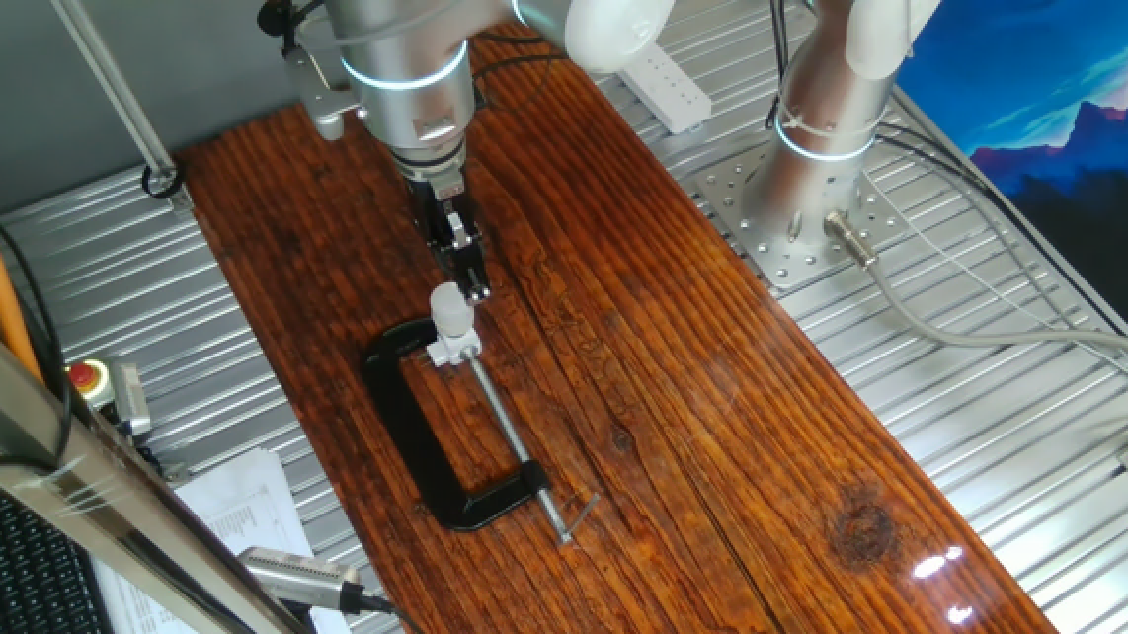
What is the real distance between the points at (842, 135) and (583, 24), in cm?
52.2
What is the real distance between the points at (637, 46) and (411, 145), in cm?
21.2
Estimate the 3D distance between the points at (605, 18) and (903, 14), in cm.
43.0
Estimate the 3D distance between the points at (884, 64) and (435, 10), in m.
0.537
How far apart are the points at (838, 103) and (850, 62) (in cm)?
6.2
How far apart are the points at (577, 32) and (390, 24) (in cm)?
13.6
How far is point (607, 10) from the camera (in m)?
0.636
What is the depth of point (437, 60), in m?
0.701
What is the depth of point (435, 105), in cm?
73.5
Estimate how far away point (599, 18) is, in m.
0.638
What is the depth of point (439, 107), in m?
0.739
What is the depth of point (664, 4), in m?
0.672
